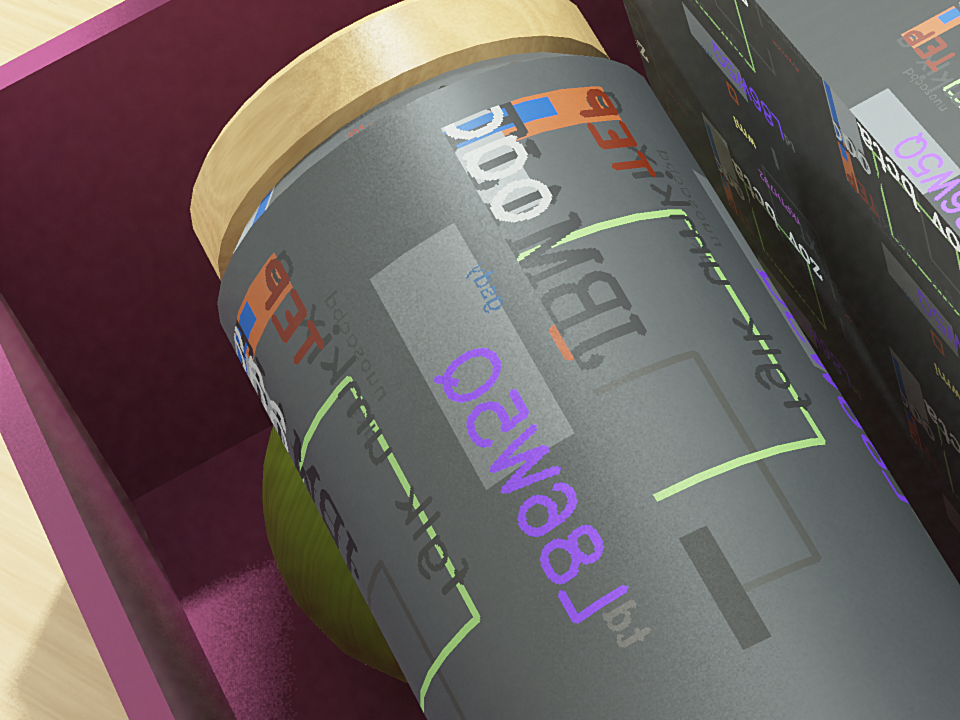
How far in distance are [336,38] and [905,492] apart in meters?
0.145

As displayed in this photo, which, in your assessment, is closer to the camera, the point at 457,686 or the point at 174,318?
the point at 457,686

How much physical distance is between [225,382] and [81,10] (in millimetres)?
163

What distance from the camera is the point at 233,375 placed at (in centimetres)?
58.4

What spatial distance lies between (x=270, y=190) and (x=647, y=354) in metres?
0.071

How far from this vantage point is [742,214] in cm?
51.5

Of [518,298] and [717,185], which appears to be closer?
[518,298]

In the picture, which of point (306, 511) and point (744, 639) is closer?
point (744, 639)

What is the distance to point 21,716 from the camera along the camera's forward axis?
57.2 cm

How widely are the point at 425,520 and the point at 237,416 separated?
190 mm

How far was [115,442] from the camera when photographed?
0.583 meters

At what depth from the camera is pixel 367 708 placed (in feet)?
1.793

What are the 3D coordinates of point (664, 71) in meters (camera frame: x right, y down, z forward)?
(0.034, -0.054, 0.515)

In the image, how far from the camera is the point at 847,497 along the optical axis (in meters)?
0.403

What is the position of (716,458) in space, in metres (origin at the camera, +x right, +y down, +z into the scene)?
(0.034, 0.014, 0.398)

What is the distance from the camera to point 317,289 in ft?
1.387

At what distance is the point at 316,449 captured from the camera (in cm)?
42.8

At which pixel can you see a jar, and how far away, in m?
(558, 390), 0.403 m
